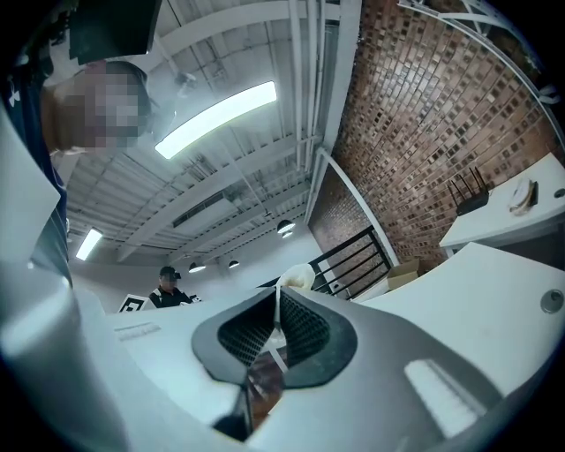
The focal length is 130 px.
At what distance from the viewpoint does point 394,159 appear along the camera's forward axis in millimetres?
1032

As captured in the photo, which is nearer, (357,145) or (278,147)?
(357,145)

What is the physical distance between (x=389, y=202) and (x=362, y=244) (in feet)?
4.162

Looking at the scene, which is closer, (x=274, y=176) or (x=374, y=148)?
(x=374, y=148)

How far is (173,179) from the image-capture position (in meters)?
1.623

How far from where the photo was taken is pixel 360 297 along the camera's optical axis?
5.020 feet

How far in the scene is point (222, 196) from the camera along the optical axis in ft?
7.190

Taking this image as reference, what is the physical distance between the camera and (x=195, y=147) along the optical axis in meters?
1.439

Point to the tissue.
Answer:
(296, 278)

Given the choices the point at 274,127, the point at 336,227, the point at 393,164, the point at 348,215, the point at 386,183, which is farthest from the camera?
the point at 336,227

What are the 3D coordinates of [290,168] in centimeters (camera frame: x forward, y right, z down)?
(260.7, 15.5, -114.3)

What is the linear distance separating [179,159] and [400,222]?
296.0 centimetres

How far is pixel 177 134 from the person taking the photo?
2.470ft

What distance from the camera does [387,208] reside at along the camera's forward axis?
1454 mm

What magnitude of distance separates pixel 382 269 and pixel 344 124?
240.3cm

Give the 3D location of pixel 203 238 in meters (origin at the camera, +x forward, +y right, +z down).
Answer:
(3.355, -2.204, 0.409)

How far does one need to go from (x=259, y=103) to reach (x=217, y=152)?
111.0cm

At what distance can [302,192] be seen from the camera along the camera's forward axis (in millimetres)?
3518
